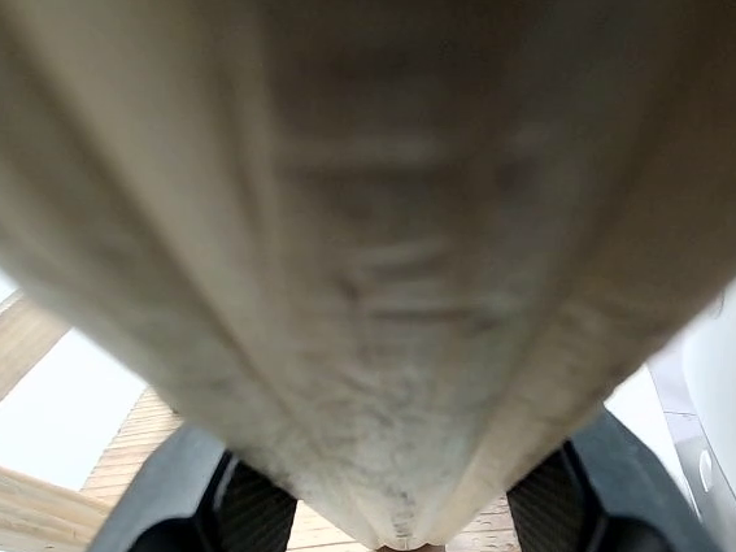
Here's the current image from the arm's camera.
From the lens, point (3, 163) is about 36 millimeters away.
From the lens, point (92, 220) is about 38 millimeters away.
From the lens, point (534, 481) is about 64 millimeters away.
From the lens, point (287, 317) is about 44 millimeters away.
From the lens, point (217, 487) is about 57 millimeters away.
From the lens, point (431, 434) is about 58 millimeters away.
The segment joining point (3, 163) and point (92, 220) has a length of 8 millimeters.
